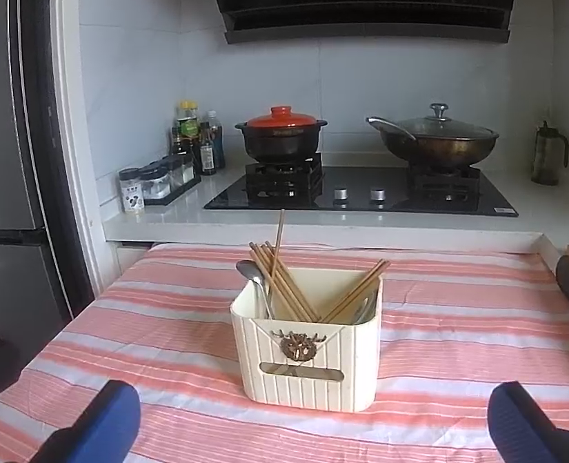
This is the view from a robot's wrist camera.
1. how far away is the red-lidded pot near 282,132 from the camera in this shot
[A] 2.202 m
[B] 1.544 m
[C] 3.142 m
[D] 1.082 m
[D] 1.082 m
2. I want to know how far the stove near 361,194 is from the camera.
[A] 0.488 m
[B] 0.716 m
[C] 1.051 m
[C] 1.051 m
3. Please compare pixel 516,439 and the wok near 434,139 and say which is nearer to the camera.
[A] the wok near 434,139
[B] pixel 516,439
[B] pixel 516,439
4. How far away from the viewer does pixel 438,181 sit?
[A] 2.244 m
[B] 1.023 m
[B] 1.023 m
